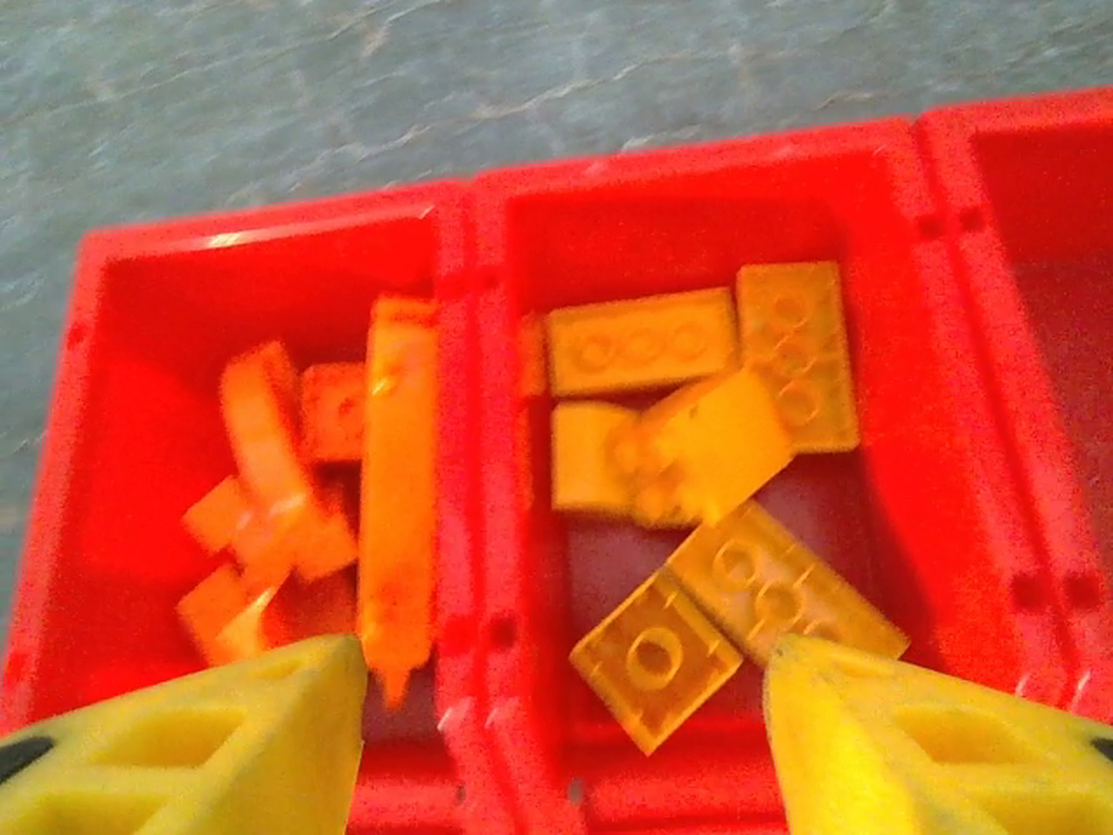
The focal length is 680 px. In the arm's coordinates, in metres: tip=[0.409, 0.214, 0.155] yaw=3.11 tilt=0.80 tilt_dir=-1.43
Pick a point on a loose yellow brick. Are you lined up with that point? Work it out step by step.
Loose yellow brick: pixel (656, 661)
Spot straight below the gripper: (623, 656)
Offset right in the picture ≈ 0.008 m
Offset up in the picture ≈ -0.002 m
Picture right, in the arm's axes = (cos(yaw), sin(yaw)) = (cos(3.11), sin(3.11)) = (-1.000, 0.032)
Picture up, in the arm's axes = (-sin(yaw), cos(yaw)) = (-0.032, -1.000)
Move = offset right × picture right + offset up × picture up = 0.008 × (-1.000, 0.032) + (-0.002) × (-0.032, -1.000) = (-0.008, 0.002) m
Goal = tip + move = (0.409, 0.214) + (-0.008, 0.002) = (0.401, 0.216) m
Length of the move = √((-0.008)² + 0.002²) = 0.008 m
Lined up (within 0.02 m)? 0.008 < 0.02, so yes
